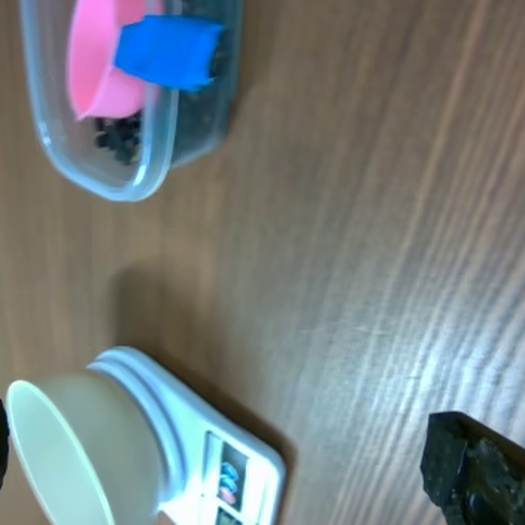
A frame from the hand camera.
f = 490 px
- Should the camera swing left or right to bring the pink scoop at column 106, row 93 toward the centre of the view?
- Left
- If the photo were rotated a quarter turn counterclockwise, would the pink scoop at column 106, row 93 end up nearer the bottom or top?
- Bottom
